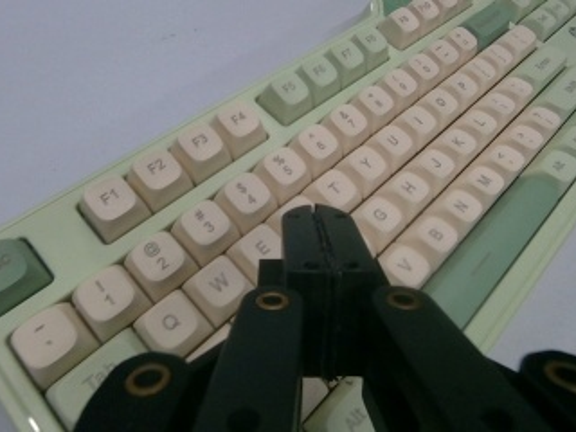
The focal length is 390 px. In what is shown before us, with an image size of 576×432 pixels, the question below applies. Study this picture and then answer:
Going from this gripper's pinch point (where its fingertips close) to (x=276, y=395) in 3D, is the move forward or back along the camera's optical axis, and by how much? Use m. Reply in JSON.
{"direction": "back", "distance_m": 0.063}

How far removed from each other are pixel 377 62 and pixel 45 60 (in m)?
0.173

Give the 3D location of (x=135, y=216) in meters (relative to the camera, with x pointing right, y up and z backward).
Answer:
(-0.051, 0.000, -0.128)

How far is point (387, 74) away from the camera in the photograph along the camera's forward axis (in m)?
0.178

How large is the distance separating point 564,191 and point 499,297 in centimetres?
6.7

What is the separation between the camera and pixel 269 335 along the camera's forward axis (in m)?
0.061

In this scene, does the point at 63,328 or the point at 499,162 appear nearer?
the point at 63,328

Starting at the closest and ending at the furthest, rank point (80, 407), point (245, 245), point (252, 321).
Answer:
point (252, 321) < point (80, 407) < point (245, 245)

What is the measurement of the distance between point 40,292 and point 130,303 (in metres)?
0.029

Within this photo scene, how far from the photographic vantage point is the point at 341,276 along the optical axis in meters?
0.074

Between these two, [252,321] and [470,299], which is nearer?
[252,321]

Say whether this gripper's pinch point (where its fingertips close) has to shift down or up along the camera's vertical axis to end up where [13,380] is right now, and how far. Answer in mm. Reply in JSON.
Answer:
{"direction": "down", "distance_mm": 37}

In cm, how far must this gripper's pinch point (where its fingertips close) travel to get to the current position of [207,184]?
4.8

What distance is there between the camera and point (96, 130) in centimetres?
18.4

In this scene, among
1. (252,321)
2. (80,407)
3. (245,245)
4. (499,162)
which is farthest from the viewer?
(499,162)

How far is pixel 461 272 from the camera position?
5.43 inches

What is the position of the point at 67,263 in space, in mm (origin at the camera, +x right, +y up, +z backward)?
(-69, -15, -120)

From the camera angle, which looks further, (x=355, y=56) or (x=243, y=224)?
(x=355, y=56)

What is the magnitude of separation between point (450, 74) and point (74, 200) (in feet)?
0.588

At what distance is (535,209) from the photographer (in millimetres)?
158

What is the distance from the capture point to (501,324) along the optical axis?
13.7cm

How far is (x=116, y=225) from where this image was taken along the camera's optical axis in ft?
0.405

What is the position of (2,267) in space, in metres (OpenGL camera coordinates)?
(-0.081, -0.015, -0.107)

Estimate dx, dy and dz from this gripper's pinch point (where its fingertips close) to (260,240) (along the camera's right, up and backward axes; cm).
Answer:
(-1.4, 0.0, -1.6)

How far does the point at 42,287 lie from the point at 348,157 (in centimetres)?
11.5

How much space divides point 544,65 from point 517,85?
0.092 feet

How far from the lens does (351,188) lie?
147 millimetres
